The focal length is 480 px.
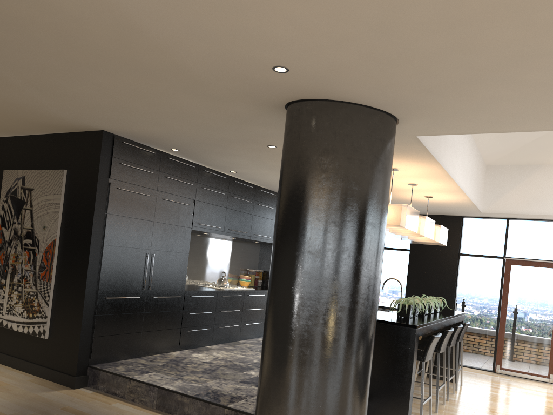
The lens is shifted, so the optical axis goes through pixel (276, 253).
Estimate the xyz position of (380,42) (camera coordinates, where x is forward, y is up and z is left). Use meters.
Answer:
(2.49, 1.10, -0.54)

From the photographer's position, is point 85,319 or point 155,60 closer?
point 155,60

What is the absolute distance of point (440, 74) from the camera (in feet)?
9.18

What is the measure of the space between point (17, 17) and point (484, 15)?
2.42 meters

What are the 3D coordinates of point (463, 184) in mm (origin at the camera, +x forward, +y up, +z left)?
(6328, 911, -2484)

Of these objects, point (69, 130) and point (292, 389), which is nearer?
point (292, 389)

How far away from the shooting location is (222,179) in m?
6.85

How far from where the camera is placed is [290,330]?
3.42 meters

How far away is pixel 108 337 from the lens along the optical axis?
208 inches

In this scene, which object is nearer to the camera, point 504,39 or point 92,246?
point 504,39

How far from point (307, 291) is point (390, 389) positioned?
192cm

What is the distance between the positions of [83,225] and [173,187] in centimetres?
130

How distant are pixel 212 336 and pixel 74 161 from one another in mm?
3093

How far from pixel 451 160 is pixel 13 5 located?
4.51 m

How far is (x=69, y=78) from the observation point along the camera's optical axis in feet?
11.6

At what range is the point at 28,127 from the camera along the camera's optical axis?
5307 mm

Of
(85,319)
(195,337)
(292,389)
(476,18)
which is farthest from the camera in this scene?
(195,337)

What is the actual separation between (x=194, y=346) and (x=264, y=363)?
131 inches

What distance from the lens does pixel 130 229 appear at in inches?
215

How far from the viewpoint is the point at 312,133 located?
11.3 feet

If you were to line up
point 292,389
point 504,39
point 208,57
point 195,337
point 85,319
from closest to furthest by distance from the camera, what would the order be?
point 504,39, point 208,57, point 292,389, point 85,319, point 195,337

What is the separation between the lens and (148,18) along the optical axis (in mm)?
2492

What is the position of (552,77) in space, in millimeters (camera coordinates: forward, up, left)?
(2685, 989, -1553)
